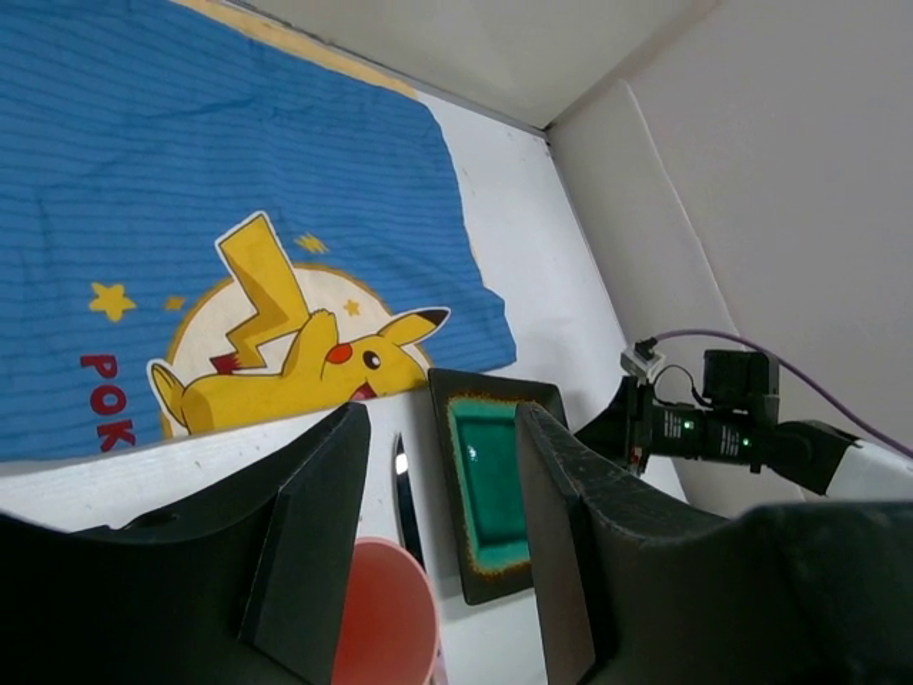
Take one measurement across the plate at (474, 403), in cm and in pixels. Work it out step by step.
True size ≈ 20.7 cm
Opposite edges: (493, 377), (527, 587)
Size in the image = √((527 − 493)² + (587 − 377)²) = 213 px
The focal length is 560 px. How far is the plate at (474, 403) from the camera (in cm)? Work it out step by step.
Depth = focal length × true size / size in the image = 560 × 20.7 / 213 = 54.4 cm
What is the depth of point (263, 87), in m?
0.518
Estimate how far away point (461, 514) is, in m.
0.491
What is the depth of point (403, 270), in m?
0.570
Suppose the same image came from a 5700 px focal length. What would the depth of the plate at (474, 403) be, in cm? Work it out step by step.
Depth = focal length × true size / size in the image = 5700 × 20.7 / 213 = 553.9 cm
